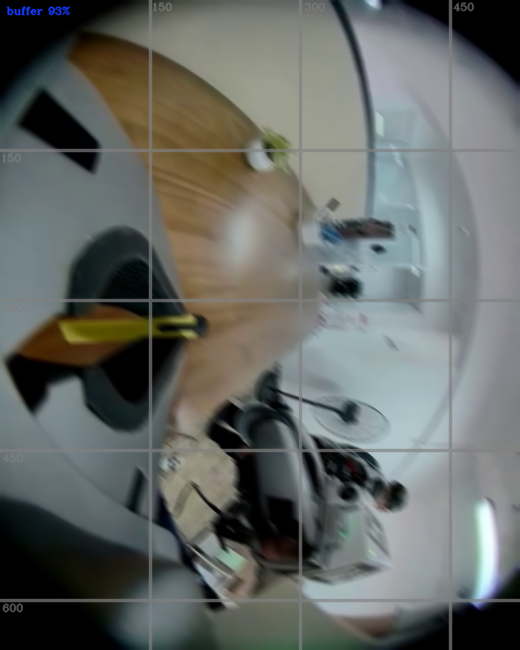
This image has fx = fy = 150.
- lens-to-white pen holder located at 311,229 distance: 411 mm.
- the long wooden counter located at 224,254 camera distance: 206 mm.
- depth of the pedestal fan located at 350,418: 1244 mm.
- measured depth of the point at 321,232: 453 mm.
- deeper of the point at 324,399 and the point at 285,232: The point at 324,399.
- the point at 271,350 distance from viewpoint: 353 mm.
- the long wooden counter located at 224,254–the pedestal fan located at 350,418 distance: 1736 mm.
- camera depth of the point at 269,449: 80 mm.
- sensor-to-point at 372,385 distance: 1358 mm.
